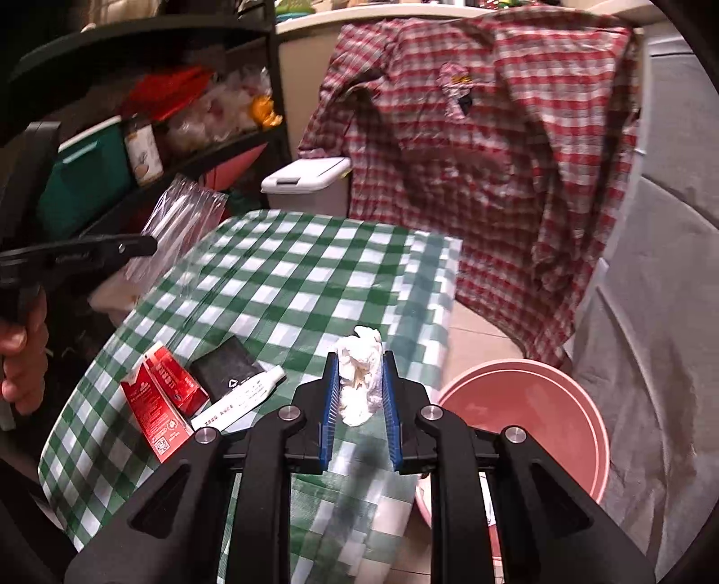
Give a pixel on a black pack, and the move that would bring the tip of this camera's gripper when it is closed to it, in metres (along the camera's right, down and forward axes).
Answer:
(229, 369), offset (-0.144, 0.046, 0.144)

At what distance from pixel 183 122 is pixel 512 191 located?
0.770 m

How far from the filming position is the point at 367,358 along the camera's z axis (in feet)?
0.421

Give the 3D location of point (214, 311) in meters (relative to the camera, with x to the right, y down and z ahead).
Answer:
(-0.201, 0.023, 0.345)

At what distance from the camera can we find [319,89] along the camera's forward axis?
0.612m

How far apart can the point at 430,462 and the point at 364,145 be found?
80.3 centimetres

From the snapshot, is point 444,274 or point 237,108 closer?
point 444,274

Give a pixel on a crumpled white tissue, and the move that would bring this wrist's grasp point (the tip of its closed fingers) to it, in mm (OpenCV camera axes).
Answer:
(360, 378), offset (-1, 3, -4)

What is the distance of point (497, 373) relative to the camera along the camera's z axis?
1.001 feet

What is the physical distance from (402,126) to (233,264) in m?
0.533

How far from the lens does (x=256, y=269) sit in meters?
0.409

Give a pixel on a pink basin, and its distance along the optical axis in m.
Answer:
(539, 404), 0.302 m

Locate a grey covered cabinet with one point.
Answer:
(665, 270)

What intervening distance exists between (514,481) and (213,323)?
1.191 feet

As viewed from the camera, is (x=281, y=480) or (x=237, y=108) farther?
(x=237, y=108)

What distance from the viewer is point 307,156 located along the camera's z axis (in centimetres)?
76.8

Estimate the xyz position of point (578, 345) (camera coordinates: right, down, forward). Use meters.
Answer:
(0.366, 0.084, 0.349)

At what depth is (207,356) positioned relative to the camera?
288mm

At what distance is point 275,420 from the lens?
73 mm

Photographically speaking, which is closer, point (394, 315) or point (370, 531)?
point (370, 531)

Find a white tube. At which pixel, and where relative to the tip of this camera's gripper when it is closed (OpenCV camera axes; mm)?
(243, 402), offset (-116, 71, 112)

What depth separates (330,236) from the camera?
1.544 ft
